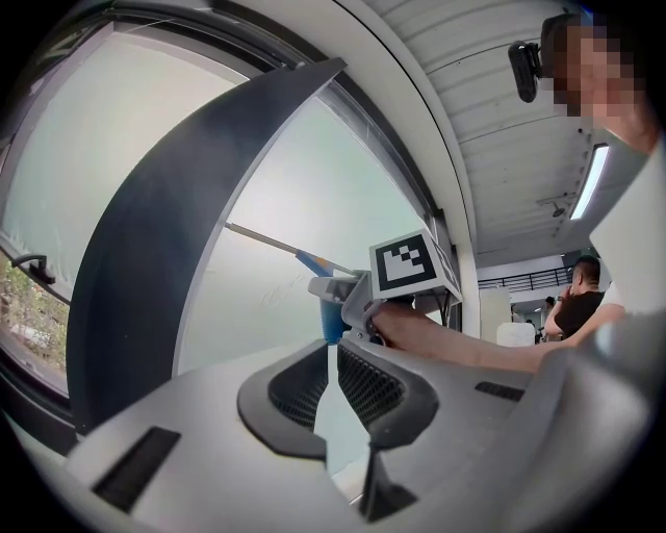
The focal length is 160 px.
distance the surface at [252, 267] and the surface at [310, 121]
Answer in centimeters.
48.7 cm
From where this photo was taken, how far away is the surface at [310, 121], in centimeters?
39.4 cm
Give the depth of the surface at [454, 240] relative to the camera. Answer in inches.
78.8 in
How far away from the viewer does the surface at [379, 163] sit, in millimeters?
680 mm
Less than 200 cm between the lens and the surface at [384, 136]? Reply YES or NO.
YES
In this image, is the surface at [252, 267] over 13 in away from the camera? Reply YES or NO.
NO
